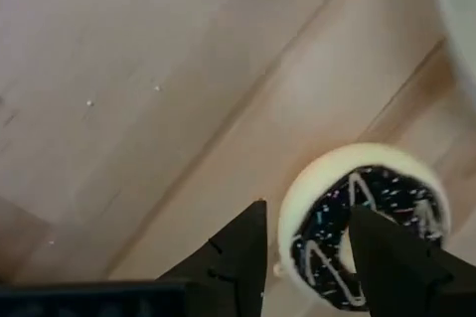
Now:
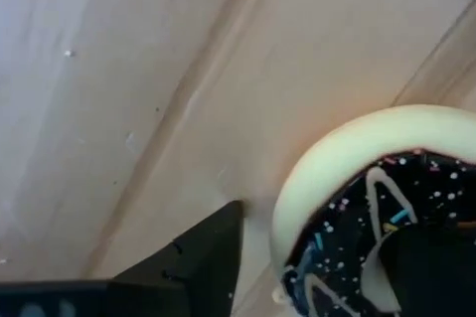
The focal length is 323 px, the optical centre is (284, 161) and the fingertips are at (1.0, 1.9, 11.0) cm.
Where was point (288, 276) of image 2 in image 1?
[296, 243]
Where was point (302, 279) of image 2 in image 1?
[305, 245]
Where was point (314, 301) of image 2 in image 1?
[310, 261]
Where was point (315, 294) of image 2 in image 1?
[312, 256]
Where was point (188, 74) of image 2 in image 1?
[234, 109]
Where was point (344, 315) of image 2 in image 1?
[328, 273]
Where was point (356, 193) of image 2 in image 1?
[343, 187]
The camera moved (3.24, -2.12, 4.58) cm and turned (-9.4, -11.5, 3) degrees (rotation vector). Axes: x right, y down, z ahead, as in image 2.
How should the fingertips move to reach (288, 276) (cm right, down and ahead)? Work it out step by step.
Match in image 1: (296, 243)
Lens distortion: small
Corrected for the turn = (296, 243) rotated by (9.4, 11.5, -3) degrees = (364, 187)
Parallax in y = 187 - 276 = -89 px
Pixels from centre = 187 - 161 = 26 px
Depth = (focal length * move down - pixels from centre * move ahead) / parallax = (323 * (-2.12) - 26 * 4.58) / (-89) = (-684.76 - 119.08) / (-89) = -803.84 / (-89) = 9.0 cm
Right of the camera = (x - centre x) * depth / focal length = (288 - 284) * 9.0 / 323 = 0.1 cm
Down from the camera = (y - centre y) * depth / focal length = (276 - 161) * 9.0 / 323 = 3.2 cm
From the fingertips = (right, down, depth) - fingertips = (0.1, 3.2, 9.0) - (1.0, 1.9, 11.0) = (-0.9, 1.3, -2.0) cm
Between the fingers? yes
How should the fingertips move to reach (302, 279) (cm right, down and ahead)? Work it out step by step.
Match in image 1: (305, 245)
Lens distortion: small
Corrected for the turn = (305, 245) rotated by (9.4, 11.5, -3) degrees = (373, 189)
Parallax in y = 189 - 279 = -90 px
Pixels from centre = 189 - 161 = 28 px
Depth = (focal length * move down - pixels from centre * move ahead) / parallax = (323 * (-2.12) - 28 * 4.58) / (-90) = (-684.76 - 128.24) / (-90) = -813 / (-90) = 9.0 cm
Right of the camera = (x - centre x) * depth / focal length = (302 - 284) * 9.0 / 323 = 0.5 cm
Down from the camera = (y - centre y) * depth / focal length = (279 - 161) * 9.0 / 323 = 3.3 cm
From the fingertips = (right, down, depth) - fingertips = (0.5, 3.3, 9.0) - (1.0, 1.9, 11.0) = (-0.5, 1.4, -2.0) cm
Between the fingers? yes
